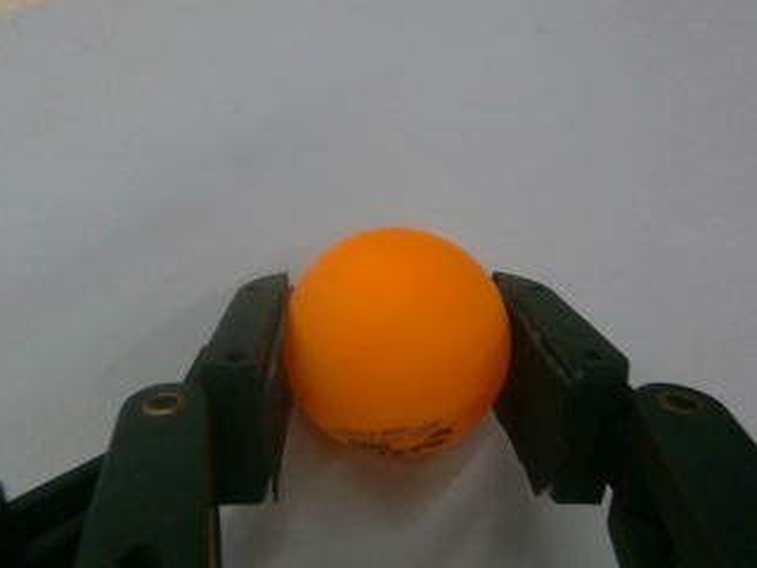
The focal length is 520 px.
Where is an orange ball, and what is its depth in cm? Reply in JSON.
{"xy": [396, 349], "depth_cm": 6.5}
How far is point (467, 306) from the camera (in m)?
0.068
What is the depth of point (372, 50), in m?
0.175
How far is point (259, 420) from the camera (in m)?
0.070
